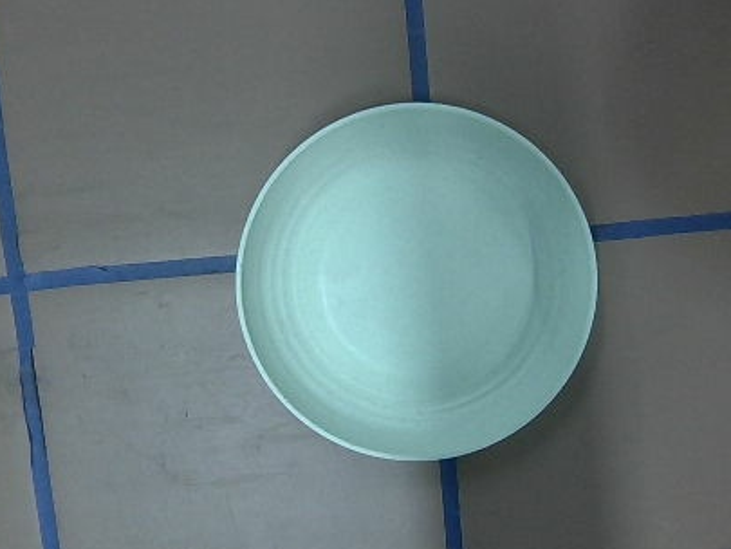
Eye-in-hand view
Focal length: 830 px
Operator: What's the depth of the surface at (x=194, y=219) in this frame?
Robot: about 48.8 centimeters
Operator: Measure the straight-line distance from the surface at (x=240, y=371) to the surface at (x=246, y=367).
Robot: about 0.4 centimeters
Operator: Can you estimate how far the surface at (x=527, y=304) is from the surface at (x=257, y=331)?
Robot: about 15.7 centimeters
